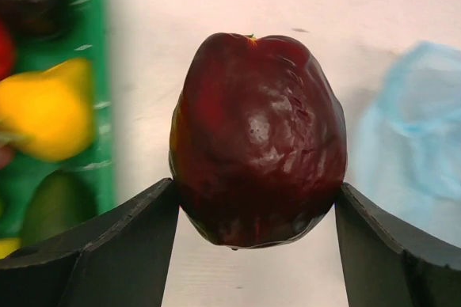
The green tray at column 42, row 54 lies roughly 10.7 inches from the fingertips.
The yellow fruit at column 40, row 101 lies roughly 7.6 inches from the fingertips.
